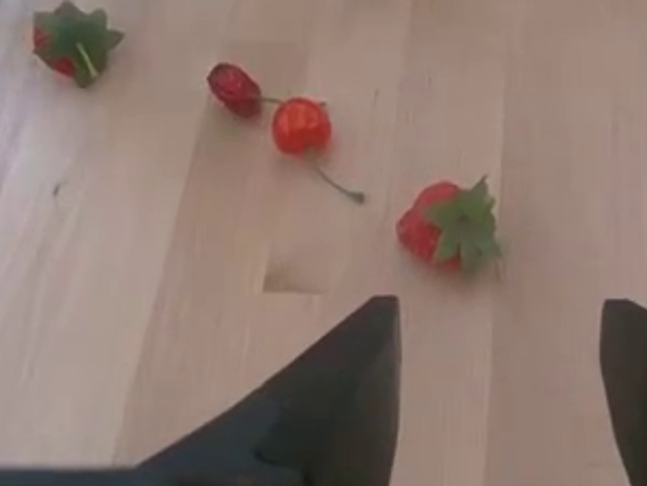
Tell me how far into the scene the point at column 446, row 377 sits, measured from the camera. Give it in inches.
10.0 in.
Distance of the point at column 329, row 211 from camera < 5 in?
No.
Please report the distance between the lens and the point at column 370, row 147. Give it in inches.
12.0 in.
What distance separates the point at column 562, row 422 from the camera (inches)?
9.2 in.
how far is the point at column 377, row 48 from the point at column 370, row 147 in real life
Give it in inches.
2.2 in.
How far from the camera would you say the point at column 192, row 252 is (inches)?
12.1 in.
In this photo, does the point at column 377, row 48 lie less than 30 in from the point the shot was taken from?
Yes.
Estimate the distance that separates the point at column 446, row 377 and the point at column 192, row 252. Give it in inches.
4.8 in.
